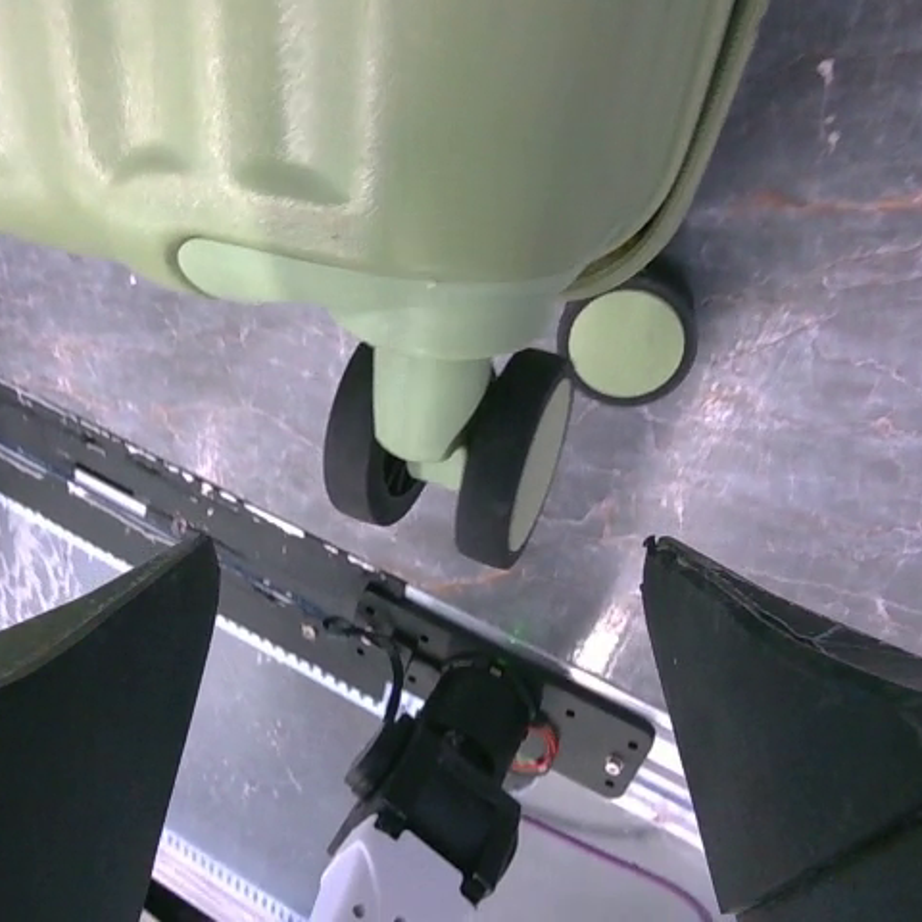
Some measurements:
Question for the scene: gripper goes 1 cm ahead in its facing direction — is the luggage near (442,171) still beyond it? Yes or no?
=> yes
